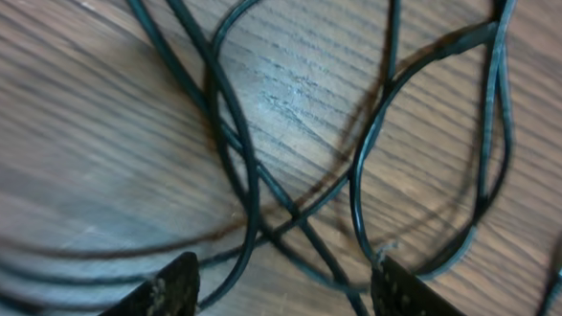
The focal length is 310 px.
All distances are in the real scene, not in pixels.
For the log: distance between pixel x=91, y=94 and pixel x=550, y=69? Roughly is fine. Answer in a sentence. Answer: I'd say 0.24 metres.
Compute the norm of the vector from pixel x=203, y=60 to pixel x=42, y=225. Roughly is fine. Tell me briefly. Answer: About 0.09 metres apart.
What's the depth of pixel x=203, y=60 in this frame? Roughly is fine. Tell me briefly. Answer: Somewhere near 0.13 metres.
Along the optical axis, what's the offset from pixel x=156, y=79 to pixel x=550, y=69? Roughly is fine. Tell me briefly. Answer: Estimated 0.05 metres.
